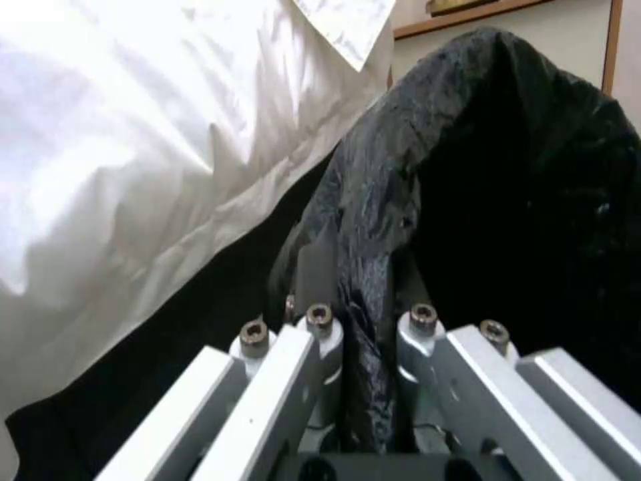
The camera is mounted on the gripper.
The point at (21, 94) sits one hundred seventy-four millimetres from the camera.
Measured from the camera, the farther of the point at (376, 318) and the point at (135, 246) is the point at (135, 246).
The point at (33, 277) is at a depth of one hundred sixty-seven millimetres.
